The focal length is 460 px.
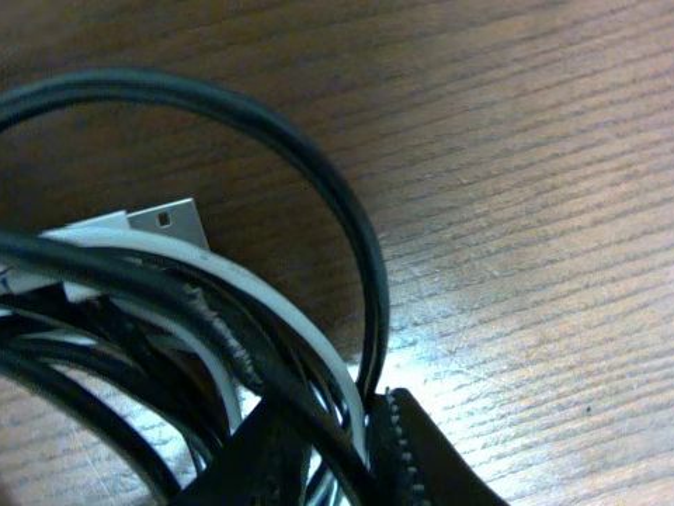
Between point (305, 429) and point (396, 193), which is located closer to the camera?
point (305, 429)

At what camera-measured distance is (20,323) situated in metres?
0.09

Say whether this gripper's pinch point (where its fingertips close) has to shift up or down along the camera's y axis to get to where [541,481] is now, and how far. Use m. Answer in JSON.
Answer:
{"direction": "down", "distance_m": 0.032}

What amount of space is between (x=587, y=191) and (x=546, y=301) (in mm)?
28

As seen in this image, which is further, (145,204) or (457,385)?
(457,385)

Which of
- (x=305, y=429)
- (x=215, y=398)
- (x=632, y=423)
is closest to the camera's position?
(x=305, y=429)

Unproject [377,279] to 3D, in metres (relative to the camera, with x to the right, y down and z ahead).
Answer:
(0.009, 0.006, 0.099)

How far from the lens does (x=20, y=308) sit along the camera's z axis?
0.08 metres

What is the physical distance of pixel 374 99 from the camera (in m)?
0.09

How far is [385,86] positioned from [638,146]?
0.208 feet

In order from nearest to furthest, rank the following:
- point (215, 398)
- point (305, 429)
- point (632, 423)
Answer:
point (305, 429)
point (215, 398)
point (632, 423)

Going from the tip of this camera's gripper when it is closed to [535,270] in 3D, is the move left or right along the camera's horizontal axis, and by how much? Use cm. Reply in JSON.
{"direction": "right", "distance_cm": 4.9}

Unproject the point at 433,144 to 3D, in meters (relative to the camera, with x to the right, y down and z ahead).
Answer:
(0.021, -0.024, 0.099)

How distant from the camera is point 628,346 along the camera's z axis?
4.80 inches

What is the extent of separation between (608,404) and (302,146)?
11.0cm

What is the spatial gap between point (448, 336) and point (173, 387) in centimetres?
6.4

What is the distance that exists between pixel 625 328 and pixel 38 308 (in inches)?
5.39

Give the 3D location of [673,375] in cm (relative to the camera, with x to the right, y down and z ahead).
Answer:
(9.5, 3.5, 12.7)

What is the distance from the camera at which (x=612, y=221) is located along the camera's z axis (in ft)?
0.36

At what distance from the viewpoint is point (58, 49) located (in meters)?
0.08

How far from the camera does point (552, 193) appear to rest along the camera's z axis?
4.19 inches

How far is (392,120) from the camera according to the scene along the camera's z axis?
0.10m

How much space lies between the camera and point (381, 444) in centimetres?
8.4

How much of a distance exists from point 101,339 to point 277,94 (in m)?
0.06

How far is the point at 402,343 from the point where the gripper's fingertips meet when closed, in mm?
25

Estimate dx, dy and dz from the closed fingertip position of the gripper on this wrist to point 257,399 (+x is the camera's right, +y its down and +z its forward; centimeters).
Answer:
(-1.6, -0.3, 0.1)
